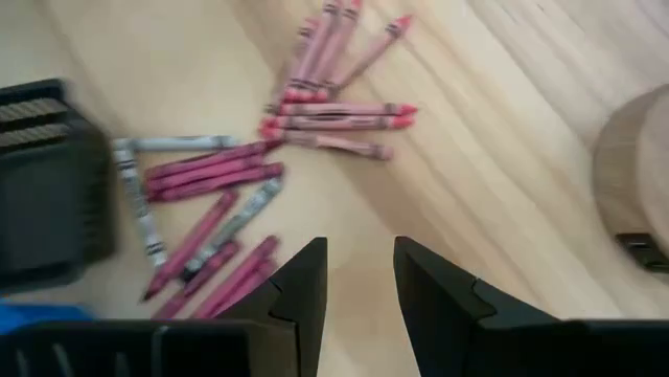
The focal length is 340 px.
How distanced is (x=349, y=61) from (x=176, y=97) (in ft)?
0.416

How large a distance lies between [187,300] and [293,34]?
0.647ft

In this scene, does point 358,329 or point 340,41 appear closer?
point 358,329

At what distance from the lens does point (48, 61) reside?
0.249 meters

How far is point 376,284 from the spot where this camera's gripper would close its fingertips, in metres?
0.117

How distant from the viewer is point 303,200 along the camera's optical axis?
227mm

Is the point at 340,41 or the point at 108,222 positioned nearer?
the point at 108,222

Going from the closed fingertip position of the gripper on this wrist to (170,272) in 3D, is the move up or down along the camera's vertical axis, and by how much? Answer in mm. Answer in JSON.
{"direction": "down", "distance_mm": 34}

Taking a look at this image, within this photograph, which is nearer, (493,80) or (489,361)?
(489,361)

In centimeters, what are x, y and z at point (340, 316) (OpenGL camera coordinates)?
(0.4, -8.0, -21.5)

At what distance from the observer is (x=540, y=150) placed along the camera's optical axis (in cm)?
22.8

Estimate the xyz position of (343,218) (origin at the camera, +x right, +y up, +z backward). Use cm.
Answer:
(0.6, -1.8, -22.5)

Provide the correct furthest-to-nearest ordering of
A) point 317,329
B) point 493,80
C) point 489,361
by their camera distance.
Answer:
point 493,80, point 317,329, point 489,361

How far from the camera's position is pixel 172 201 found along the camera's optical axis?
229mm

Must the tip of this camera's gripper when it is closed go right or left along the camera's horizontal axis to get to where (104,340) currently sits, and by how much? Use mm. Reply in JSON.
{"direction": "left", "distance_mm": 35}

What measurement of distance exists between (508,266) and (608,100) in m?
0.137

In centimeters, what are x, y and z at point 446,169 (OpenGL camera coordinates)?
(7.6, 1.5, -22.8)

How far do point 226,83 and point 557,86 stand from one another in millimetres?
233

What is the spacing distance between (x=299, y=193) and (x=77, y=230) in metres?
0.125

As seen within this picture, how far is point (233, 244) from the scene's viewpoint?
8.71 inches

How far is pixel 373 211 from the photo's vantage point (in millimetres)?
225

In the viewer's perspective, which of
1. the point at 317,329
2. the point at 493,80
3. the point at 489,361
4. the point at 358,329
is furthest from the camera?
the point at 493,80

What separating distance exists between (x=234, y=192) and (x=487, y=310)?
0.624ft

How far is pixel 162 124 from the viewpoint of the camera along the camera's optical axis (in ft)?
0.783

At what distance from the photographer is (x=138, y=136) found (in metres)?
0.238

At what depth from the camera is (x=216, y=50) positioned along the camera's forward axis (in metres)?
0.246

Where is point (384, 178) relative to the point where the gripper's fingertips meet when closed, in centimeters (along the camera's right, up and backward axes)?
(2.3, 2.7, -11.9)
